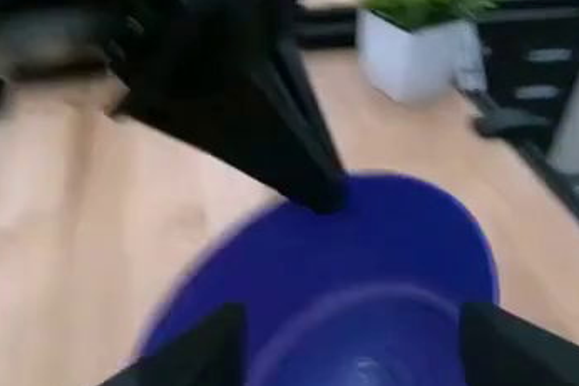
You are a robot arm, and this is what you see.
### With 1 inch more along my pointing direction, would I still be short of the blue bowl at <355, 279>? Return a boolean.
true

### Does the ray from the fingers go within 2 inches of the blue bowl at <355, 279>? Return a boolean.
true

